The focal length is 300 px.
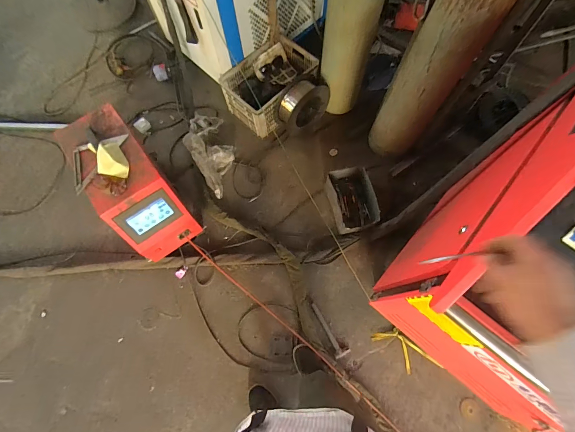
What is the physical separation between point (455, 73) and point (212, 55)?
1.062 m

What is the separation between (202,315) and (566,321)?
127.8 centimetres

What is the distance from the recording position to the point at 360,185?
145.1cm

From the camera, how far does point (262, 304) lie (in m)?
1.336

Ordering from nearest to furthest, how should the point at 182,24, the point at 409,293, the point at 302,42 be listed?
the point at 409,293 < the point at 182,24 < the point at 302,42

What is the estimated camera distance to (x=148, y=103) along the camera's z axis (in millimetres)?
1879

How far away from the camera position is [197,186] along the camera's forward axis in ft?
4.994

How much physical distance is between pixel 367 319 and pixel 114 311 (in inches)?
44.85

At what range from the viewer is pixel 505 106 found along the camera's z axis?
1449mm

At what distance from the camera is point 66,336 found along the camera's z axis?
1.325m

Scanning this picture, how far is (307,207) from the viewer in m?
1.490

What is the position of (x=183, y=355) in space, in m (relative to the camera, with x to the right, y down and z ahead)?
(-0.450, 0.602, 1.300)

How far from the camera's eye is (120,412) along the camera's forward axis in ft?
4.012

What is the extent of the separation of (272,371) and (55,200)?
1418 millimetres

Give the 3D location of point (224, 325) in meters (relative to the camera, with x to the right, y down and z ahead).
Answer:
(-0.277, 0.483, 1.325)

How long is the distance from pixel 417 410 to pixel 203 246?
113.7 centimetres

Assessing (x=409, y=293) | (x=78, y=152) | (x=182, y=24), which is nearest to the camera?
(x=409, y=293)

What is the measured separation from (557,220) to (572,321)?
0.214 meters

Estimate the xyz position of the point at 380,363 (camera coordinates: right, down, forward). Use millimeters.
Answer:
(396, 623, 1275)

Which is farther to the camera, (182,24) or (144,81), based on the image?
(144,81)

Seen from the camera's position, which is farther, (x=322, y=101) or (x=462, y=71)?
(x=322, y=101)

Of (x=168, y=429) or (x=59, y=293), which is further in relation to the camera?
(x=59, y=293)

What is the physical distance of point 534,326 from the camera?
0.349 m
